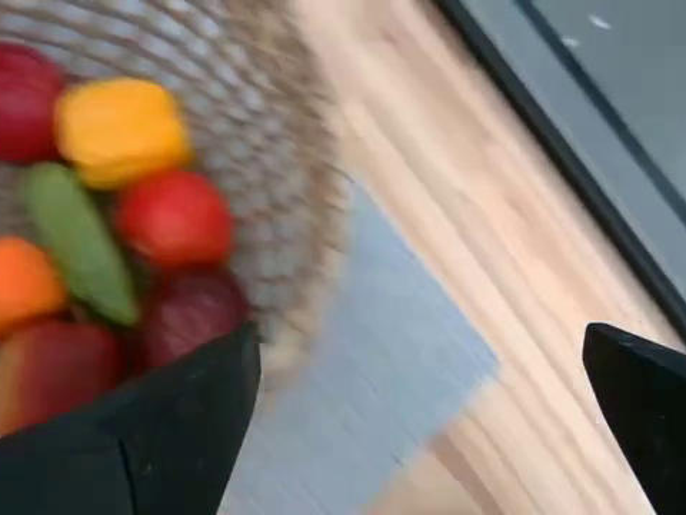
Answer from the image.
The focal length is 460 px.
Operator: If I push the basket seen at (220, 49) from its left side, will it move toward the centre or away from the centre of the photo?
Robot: toward the centre
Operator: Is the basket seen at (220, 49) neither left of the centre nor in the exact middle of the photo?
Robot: no
